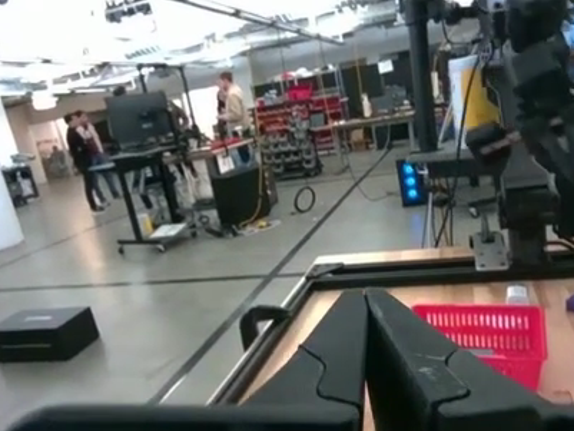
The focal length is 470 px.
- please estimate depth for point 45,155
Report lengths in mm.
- 5888 millimetres
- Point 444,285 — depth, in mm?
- 729 millimetres
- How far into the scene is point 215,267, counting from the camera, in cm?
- 363.3 centimetres
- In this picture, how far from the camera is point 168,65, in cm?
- 548.6 centimetres
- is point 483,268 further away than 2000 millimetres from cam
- no
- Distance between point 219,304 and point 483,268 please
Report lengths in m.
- 2.403 metres
